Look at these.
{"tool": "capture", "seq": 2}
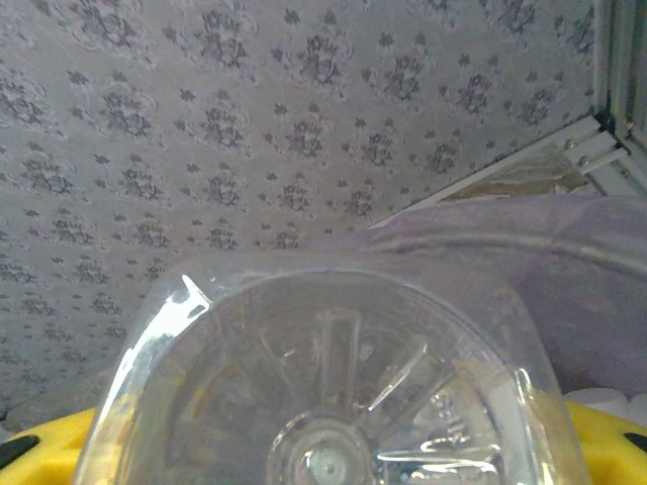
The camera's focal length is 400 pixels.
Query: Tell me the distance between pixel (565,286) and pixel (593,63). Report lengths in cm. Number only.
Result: 39.2
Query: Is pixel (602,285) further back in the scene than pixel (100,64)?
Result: Nope
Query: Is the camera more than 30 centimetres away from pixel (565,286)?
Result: Nope
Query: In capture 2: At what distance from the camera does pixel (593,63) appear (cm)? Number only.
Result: 40.8
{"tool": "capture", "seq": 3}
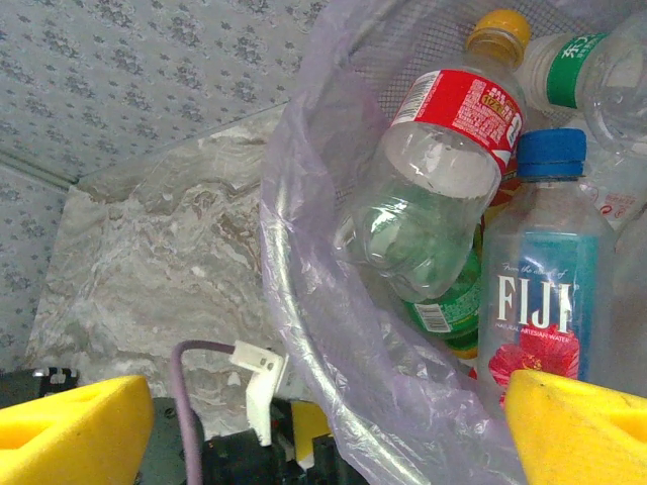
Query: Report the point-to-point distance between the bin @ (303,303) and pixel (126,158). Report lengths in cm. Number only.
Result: 77.9
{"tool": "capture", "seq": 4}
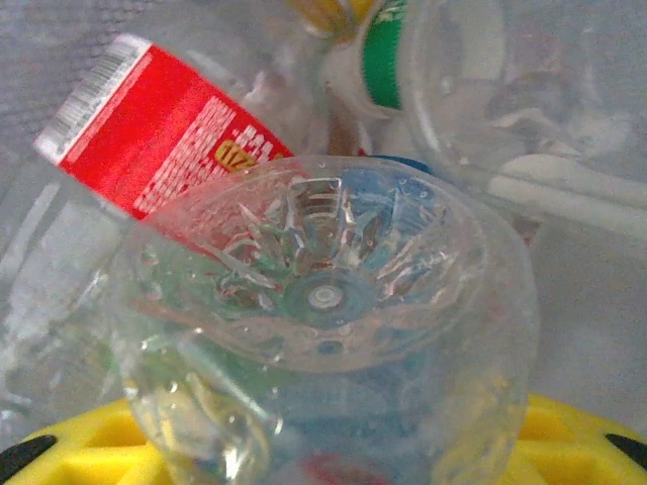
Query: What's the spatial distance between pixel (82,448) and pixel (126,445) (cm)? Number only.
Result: 1.3
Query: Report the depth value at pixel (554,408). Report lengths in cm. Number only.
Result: 7.1
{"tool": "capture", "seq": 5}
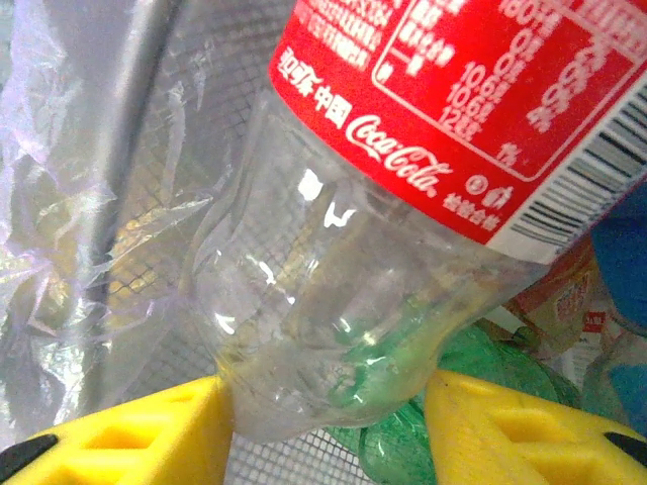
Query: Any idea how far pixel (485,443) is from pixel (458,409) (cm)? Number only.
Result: 1.2
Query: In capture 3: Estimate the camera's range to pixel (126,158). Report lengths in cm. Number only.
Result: 81.1
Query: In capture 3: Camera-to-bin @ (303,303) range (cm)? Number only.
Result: 17.4
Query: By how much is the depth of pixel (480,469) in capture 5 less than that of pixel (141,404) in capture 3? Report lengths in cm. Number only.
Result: 2.7
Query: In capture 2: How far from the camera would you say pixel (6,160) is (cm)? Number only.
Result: 37.3
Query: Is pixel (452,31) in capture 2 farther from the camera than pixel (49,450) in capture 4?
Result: Yep
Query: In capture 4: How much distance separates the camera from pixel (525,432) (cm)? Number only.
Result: 7.1
